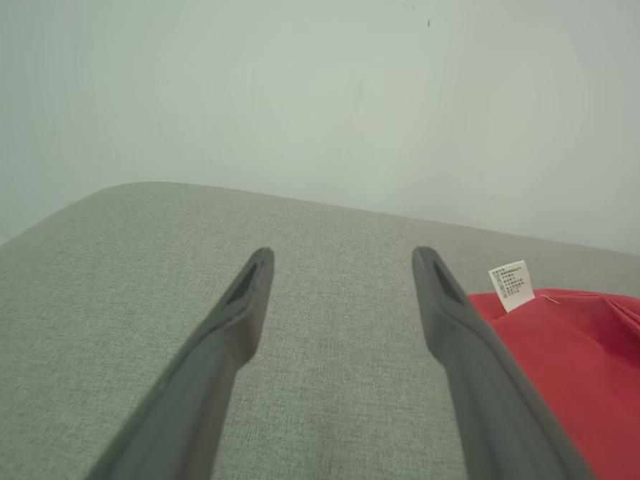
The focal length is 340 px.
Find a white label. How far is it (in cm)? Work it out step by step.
Position in the image: (511, 279)
Opposite edges: (506, 264), (520, 305)
Span in pixels = sqrt((520 - 506)^2 + (305 - 264)^2) = 43 px
Real span: about 3.3 cm
Depth = focal length * real span / span in pixels = 340 * 3.3 / 43 = 26.1 cm
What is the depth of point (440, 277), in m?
0.095
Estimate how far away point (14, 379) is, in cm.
19.2
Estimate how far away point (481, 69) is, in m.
0.525
